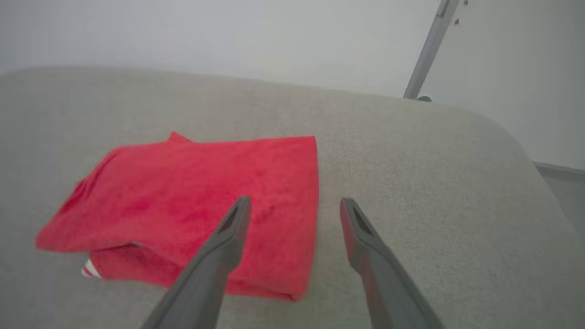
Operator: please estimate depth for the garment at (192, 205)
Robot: About 17.8 centimetres
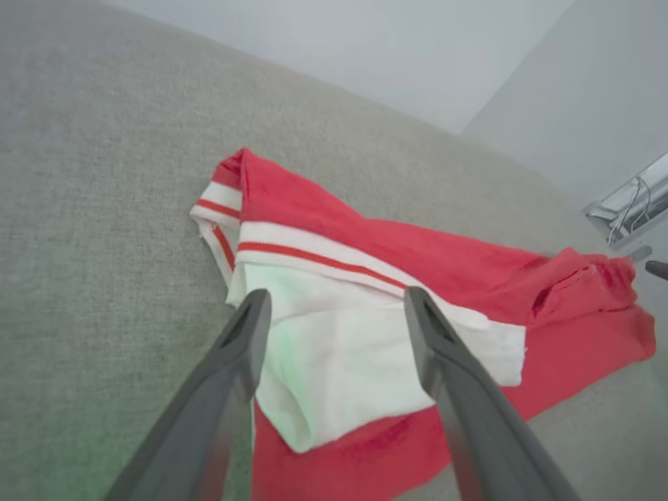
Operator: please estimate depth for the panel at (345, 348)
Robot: About 13.7 centimetres
